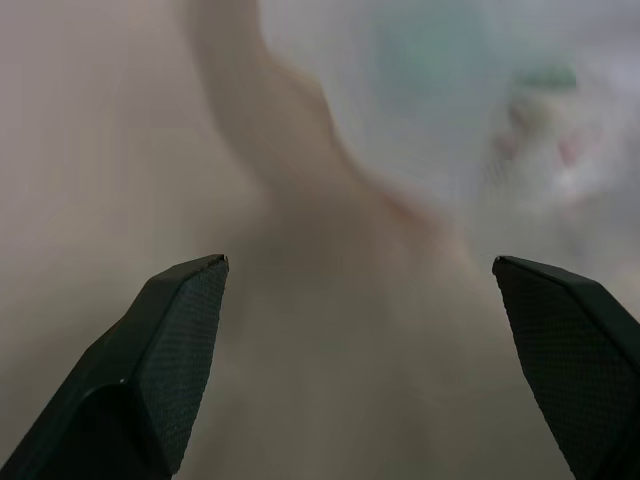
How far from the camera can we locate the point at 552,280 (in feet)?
0.25

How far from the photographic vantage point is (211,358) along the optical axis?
3.53 inches

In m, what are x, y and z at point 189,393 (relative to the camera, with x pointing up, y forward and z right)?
(-0.028, 0.073, -0.024)

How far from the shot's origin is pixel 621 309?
0.220ft

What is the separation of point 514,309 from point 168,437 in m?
0.08

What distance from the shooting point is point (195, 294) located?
0.08m

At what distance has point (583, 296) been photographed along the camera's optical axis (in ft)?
0.23

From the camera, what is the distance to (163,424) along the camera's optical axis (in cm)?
6.3

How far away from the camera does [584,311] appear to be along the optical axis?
67 mm

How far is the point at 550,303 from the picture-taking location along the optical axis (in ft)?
0.26

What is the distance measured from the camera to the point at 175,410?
0.07 meters

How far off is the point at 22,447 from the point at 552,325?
0.09 m

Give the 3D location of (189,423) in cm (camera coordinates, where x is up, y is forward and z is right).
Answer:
(-3.4, 7.3, -2.4)

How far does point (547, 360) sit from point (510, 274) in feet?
0.07

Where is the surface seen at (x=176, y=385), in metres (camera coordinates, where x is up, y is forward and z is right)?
(-0.025, 0.067, -0.024)
